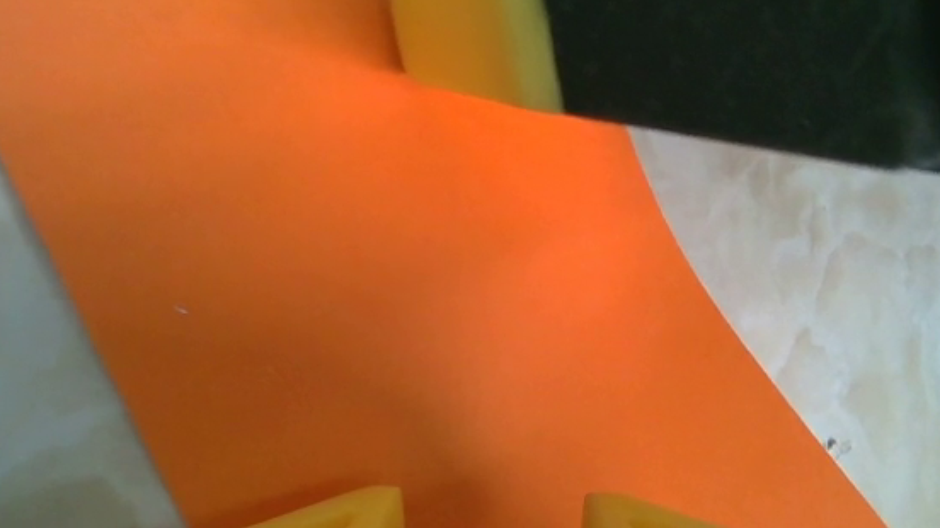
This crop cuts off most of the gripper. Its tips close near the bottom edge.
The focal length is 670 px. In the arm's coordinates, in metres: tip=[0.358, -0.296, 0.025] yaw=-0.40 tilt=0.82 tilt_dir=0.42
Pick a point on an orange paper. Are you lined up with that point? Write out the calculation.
Orange paper: at (349, 276)
Where the gripper would land, going straight down: (454, 509)
Gap right in the picture ≈ -0.018 m
Gap up in the picture ≈ 0.034 m
Picture right, in the arm's axes = (cos(yaw), sin(yaw)) = (cos(-0.40), sin(-0.40)) = (0.921, -0.389)
Picture up, in the arm's axes = (-sin(yaw), cos(yaw)) = (0.389, 0.921)
Move = gap right × picture right + gap up × picture up = -0.018 × (0.921, -0.389) + 0.034 × (0.389, 0.921) = (-0.003, 0.038) m
Target = tip + move = (0.358, -0.296) + (-0.003, 0.038) = (0.355, -0.258) m
Distance to move = √((-0.003)² + 0.038²) = 0.038 m
Lined up (within 0.02 m)? 0.038 ≥ 0.02, so no
